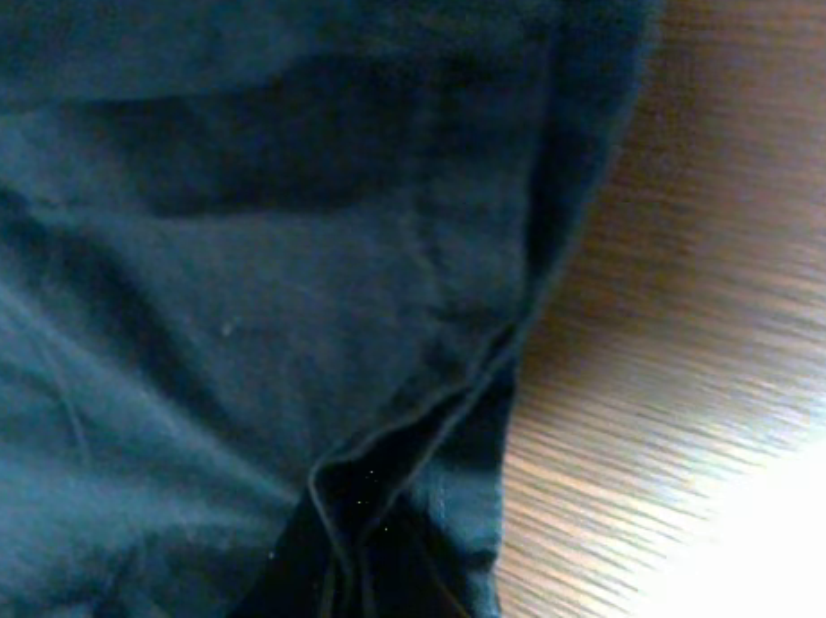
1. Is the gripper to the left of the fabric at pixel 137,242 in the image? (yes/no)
no
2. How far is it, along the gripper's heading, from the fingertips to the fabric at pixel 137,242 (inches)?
1.3 inches along the approach axis.
